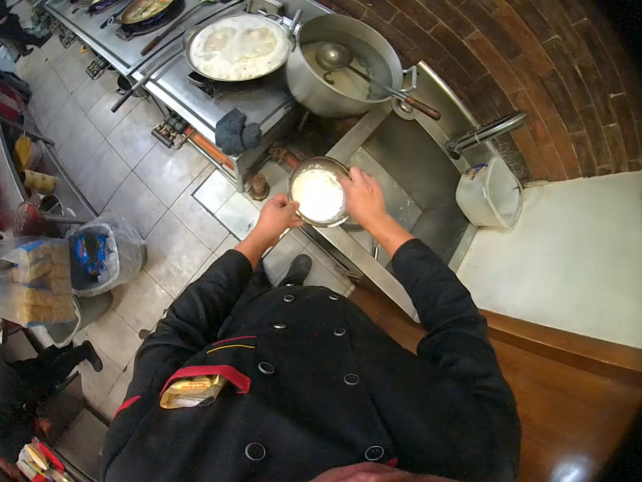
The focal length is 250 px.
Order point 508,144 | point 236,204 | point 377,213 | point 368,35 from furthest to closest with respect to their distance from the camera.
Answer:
1. point 236,204
2. point 508,144
3. point 368,35
4. point 377,213

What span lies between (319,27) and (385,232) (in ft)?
2.37

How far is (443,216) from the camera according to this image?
1061 millimetres

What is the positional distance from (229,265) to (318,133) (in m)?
1.24

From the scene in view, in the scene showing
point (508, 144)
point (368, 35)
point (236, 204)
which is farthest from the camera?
point (236, 204)

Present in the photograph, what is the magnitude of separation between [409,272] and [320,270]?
1139 mm

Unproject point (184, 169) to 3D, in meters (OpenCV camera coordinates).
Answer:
(-0.841, -0.452, 1.321)

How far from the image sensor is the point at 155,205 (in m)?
1.27

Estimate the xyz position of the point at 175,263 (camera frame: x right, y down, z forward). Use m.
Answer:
(-0.872, 0.136, 1.304)

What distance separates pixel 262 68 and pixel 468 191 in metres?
0.79

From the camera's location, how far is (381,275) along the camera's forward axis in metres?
0.73

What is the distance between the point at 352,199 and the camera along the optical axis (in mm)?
516

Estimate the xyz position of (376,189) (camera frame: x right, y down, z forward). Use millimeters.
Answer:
(119, -110, 514)

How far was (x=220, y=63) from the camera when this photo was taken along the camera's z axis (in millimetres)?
596

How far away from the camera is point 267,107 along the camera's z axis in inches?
28.28

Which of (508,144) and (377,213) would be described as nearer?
(377,213)

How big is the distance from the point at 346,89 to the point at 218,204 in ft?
3.33

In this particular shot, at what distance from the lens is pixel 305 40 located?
24.84 inches

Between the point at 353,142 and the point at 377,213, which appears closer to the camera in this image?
the point at 377,213

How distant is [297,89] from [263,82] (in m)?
0.16

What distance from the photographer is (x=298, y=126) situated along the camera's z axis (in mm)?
1287

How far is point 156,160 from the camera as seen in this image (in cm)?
126.4
